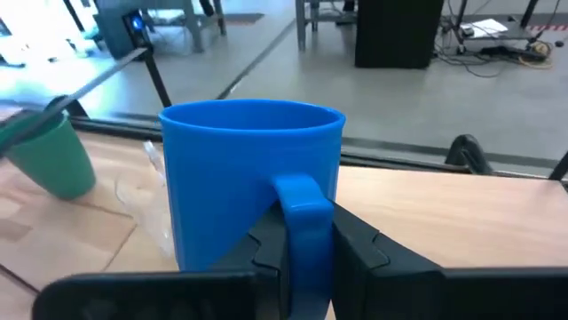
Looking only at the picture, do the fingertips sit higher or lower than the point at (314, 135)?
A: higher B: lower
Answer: B: lower
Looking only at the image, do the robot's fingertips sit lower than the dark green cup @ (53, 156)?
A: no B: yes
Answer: B: yes
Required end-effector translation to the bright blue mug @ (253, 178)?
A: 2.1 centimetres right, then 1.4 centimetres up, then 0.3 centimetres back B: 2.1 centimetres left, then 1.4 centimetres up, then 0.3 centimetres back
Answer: B: 2.1 centimetres left, then 1.4 centimetres up, then 0.3 centimetres back
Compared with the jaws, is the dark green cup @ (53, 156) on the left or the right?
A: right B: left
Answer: B: left
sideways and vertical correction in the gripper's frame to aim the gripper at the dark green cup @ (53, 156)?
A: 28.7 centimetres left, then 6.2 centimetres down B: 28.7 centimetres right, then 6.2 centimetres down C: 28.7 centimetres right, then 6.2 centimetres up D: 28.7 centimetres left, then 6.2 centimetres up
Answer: A: 28.7 centimetres left, then 6.2 centimetres down
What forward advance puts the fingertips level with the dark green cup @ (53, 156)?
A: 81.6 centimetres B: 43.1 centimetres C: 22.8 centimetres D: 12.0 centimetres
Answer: C: 22.8 centimetres
